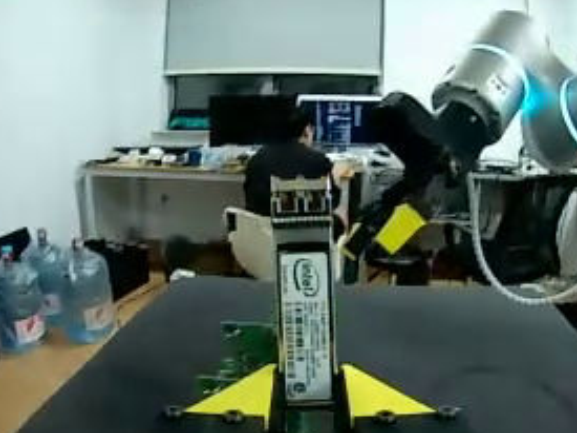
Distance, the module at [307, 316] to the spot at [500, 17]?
about 1.7 ft

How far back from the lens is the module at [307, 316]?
about 0.4 ft

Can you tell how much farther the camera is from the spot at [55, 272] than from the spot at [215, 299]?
about 3.9 ft

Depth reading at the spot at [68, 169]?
about 8.7 ft

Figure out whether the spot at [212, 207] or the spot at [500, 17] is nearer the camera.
the spot at [500, 17]

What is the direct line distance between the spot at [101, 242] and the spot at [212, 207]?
about 3.1 ft

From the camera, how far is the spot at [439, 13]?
about 9.4 ft

